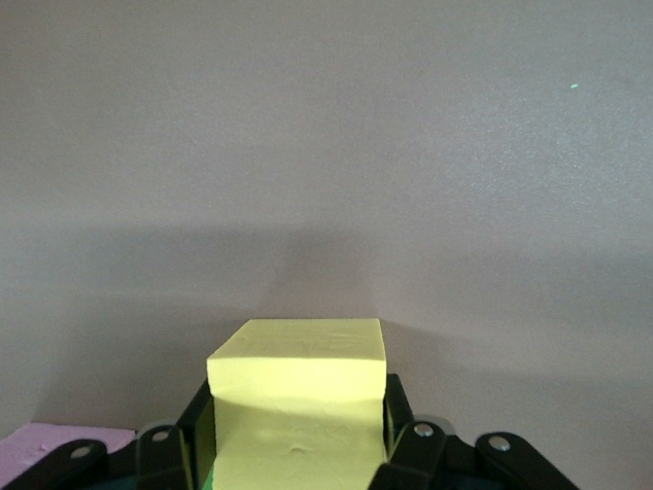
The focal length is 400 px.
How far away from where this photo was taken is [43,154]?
19.5 cm

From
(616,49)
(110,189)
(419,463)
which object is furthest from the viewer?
(110,189)

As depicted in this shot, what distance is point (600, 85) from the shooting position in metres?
0.17

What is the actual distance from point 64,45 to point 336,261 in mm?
165

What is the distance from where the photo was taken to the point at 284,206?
0.18 m

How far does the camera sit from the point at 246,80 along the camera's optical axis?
181 mm

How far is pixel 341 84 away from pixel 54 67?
13.9 centimetres

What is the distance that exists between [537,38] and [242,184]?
142 millimetres

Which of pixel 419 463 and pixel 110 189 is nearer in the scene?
pixel 419 463

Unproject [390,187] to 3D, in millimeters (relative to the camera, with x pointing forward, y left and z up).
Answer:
(179, -29, 26)

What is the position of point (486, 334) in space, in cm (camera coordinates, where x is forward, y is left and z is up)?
(18.1, -7.3, -4.1)

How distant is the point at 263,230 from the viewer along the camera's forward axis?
0.19 metres

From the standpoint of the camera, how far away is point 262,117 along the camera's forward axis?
182mm

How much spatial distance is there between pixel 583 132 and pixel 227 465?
7.51 inches

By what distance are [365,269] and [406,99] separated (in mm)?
78

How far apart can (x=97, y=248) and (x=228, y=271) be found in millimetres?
68

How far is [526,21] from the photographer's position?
0.17 m

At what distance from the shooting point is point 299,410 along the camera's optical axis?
0.421ft

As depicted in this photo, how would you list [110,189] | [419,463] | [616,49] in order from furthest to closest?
[110,189]
[616,49]
[419,463]

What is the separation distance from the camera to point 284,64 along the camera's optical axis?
17.9cm

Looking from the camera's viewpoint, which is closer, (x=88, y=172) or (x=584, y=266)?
(x=584, y=266)

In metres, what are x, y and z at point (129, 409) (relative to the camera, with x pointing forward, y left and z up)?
(0.203, 0.101, -0.084)

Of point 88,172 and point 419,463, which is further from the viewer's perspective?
point 88,172
